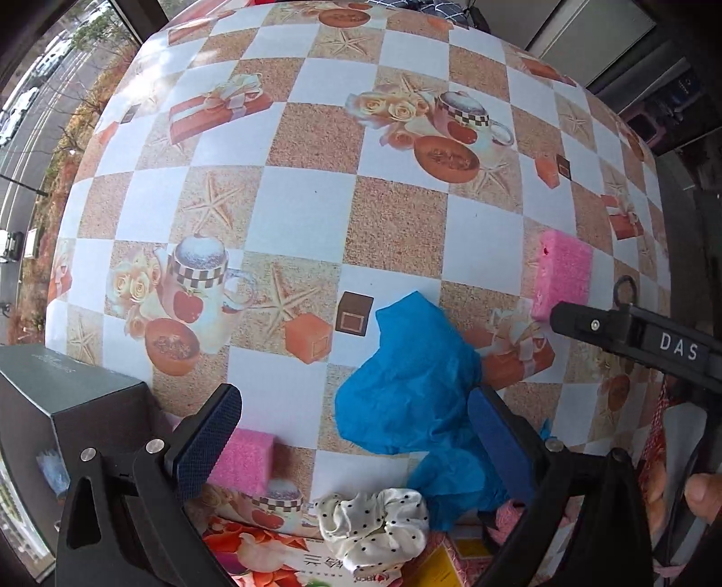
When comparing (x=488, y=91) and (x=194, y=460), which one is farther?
(x=488, y=91)

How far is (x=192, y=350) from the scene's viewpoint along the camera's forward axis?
0.550 feet

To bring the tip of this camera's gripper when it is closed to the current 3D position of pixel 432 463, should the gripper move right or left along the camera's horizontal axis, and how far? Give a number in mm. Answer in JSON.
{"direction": "right", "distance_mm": 54}

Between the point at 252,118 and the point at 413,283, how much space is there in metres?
0.178

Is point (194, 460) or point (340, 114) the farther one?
point (340, 114)

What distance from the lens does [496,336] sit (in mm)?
178

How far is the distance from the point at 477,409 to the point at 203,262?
183 mm

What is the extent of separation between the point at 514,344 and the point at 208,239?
0.231 meters

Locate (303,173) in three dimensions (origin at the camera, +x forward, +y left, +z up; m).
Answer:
(0.173, 0.035, 0.093)

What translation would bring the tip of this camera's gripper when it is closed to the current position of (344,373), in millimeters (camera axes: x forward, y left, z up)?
(42, 6, -7)

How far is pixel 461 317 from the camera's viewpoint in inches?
6.95

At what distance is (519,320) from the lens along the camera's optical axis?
0.179m

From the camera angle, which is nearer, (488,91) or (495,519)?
(495,519)

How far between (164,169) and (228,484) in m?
0.245

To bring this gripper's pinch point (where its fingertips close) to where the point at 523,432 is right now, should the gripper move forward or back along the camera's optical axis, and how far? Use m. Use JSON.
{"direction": "back", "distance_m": 0.061}

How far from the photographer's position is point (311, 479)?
0.170 metres

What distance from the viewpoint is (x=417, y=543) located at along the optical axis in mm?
121

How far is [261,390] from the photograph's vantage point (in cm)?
17.0

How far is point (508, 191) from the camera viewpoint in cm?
17.9

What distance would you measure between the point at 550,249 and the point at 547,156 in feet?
0.346

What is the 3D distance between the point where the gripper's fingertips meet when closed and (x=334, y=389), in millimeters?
47

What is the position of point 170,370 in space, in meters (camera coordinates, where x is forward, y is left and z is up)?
(0.166, 0.133, -0.046)

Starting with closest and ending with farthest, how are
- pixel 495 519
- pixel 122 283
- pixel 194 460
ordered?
pixel 194 460 < pixel 495 519 < pixel 122 283

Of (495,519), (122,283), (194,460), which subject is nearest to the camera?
(194,460)

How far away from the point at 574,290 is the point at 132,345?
34.1 centimetres

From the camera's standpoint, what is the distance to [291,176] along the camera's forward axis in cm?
17.2

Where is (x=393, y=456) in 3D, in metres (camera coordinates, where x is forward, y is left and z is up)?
(0.173, -0.027, -0.104)
